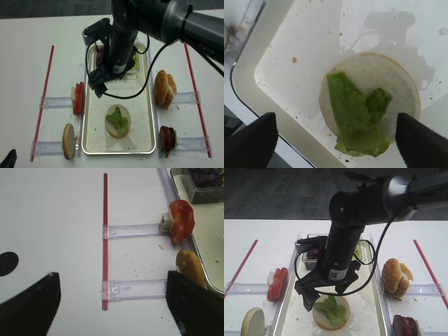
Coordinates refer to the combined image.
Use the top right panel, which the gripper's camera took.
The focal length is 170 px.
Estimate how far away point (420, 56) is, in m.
0.15
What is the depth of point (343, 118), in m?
0.14
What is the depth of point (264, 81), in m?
0.20
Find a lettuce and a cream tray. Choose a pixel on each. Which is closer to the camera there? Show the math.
Lettuce: at (353, 116), depth ≈ 13.8 cm
Cream tray: at (294, 87), depth ≈ 19.4 cm
Comparison: 13.8 < 19.4
Closer: lettuce
